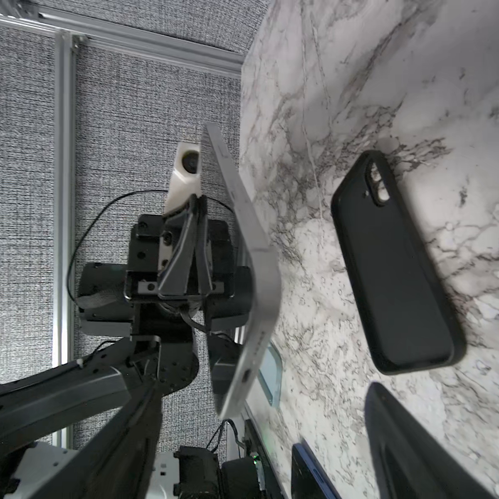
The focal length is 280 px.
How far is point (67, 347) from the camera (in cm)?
62.2
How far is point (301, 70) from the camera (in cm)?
36.0
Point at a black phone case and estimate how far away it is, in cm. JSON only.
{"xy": [412, 328], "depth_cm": 18.8}
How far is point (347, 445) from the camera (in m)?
0.25
